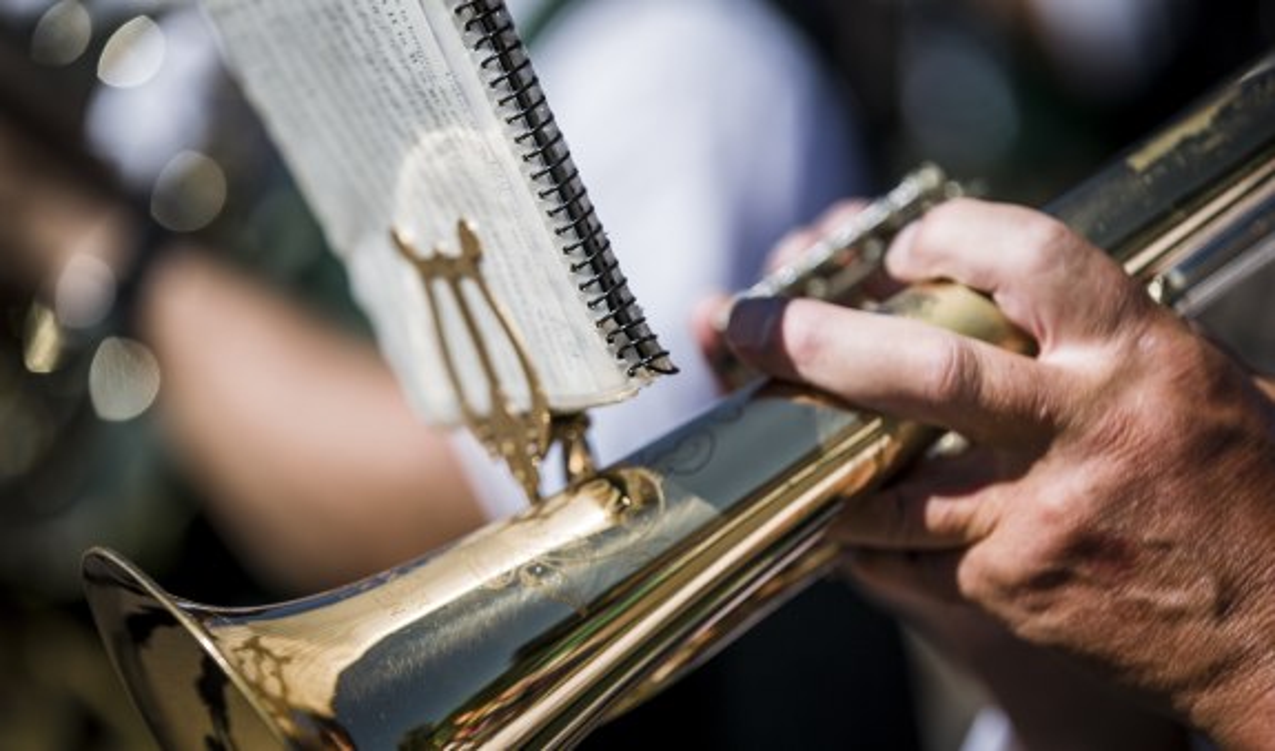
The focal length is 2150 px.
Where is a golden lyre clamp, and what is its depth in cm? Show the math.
Position in the image: (502, 408)
Opposite edges: (398, 231), (539, 497)
Size in pixels = √((539 - 398)² + (497 - 231)²) = 301 px
True size ≈ 7.5 cm
Depth = focal length · true size / size in pixels = 2150 · 7.5 / 301 = 53.6 cm
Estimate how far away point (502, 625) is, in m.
0.49
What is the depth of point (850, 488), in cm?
53.0
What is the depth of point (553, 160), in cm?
46.1
